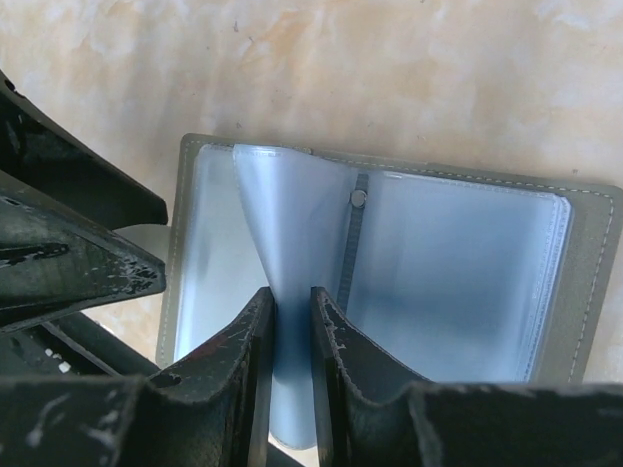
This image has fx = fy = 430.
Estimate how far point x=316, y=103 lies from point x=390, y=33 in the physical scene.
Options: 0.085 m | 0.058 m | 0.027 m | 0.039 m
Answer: 0.039 m
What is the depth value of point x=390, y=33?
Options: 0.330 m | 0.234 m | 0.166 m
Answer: 0.166 m
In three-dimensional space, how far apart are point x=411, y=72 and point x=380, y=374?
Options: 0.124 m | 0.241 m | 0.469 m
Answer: 0.124 m
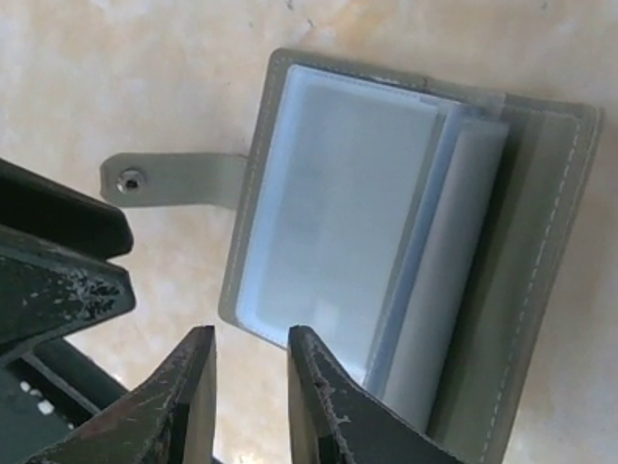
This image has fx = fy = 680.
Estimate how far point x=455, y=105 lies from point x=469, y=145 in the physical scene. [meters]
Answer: 0.014 m.
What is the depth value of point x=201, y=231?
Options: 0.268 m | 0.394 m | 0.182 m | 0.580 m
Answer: 0.268 m
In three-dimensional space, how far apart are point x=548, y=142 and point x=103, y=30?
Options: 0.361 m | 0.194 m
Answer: 0.194 m
